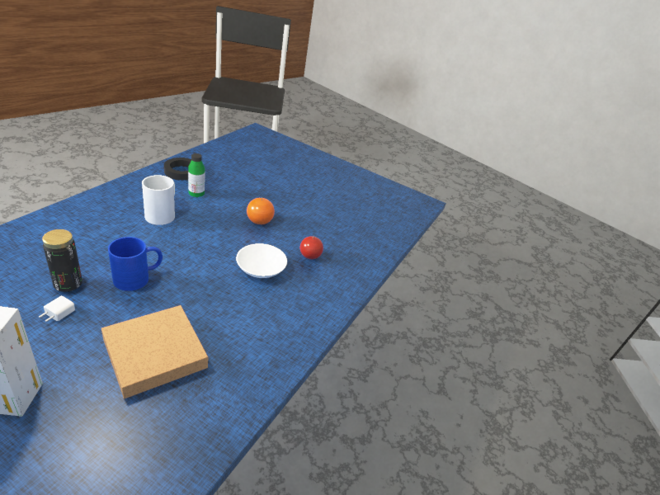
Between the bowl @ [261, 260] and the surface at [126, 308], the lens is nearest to the surface at [126, 308].
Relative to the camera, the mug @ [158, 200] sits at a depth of 1.245 metres.
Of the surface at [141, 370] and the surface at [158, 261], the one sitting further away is the surface at [158, 261].
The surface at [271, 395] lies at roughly 0.919 metres from the camera.
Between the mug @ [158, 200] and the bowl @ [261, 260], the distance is 0.326 metres.
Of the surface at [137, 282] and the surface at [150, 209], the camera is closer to the surface at [137, 282].
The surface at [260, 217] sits 1.333 metres from the camera.
